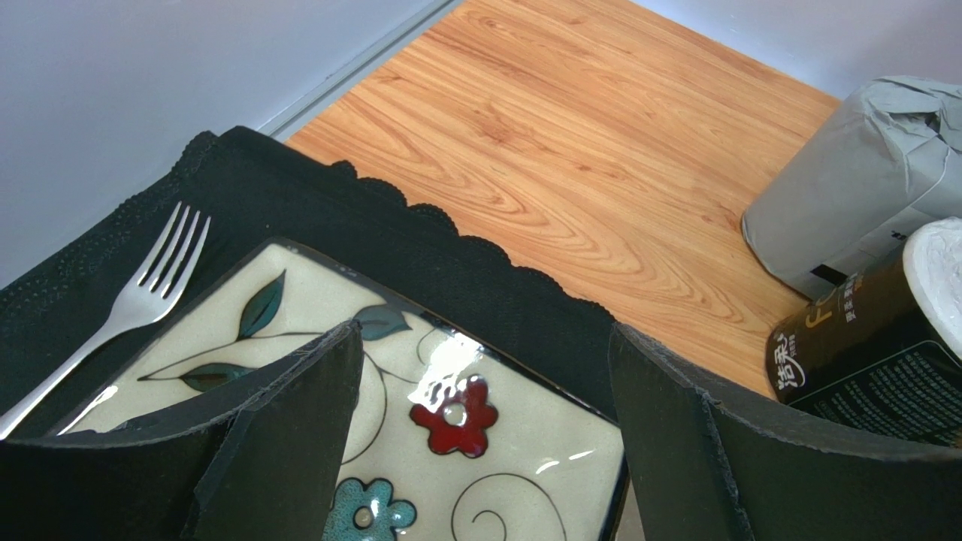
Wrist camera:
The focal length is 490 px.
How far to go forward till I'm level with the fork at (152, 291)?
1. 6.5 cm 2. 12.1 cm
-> 1. 6.5 cm
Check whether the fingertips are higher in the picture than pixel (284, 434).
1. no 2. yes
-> 2. yes
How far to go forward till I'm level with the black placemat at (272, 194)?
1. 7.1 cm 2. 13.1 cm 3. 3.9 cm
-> 2. 13.1 cm
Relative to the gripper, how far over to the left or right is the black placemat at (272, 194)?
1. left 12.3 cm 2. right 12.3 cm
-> 1. left 12.3 cm
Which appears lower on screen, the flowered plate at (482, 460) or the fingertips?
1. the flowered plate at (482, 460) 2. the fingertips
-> 1. the flowered plate at (482, 460)
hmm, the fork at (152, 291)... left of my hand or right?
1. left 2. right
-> 1. left
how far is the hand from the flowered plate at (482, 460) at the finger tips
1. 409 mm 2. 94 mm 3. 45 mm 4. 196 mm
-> 2. 94 mm
